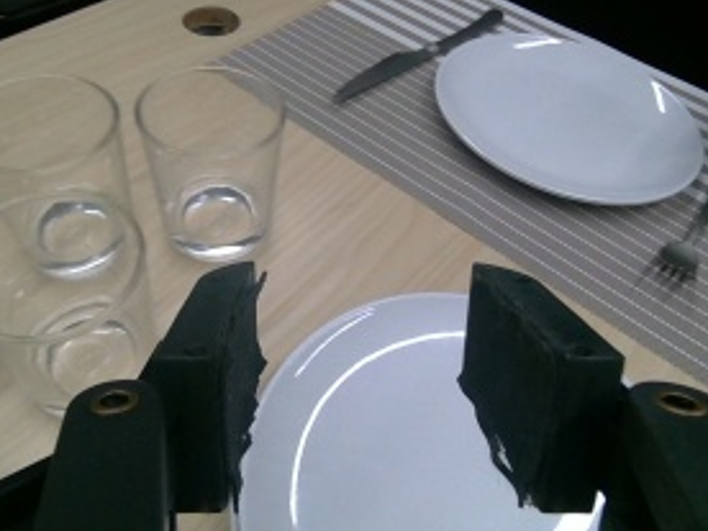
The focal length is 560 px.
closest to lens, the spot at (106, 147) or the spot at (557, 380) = the spot at (557, 380)
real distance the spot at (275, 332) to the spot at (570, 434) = 23.1 centimeters
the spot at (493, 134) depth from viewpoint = 41.9 centimeters
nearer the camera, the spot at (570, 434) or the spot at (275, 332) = the spot at (570, 434)
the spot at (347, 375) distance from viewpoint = 27.5 centimeters
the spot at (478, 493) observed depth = 25.6 centimeters
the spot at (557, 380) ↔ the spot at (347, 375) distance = 20.6 centimeters
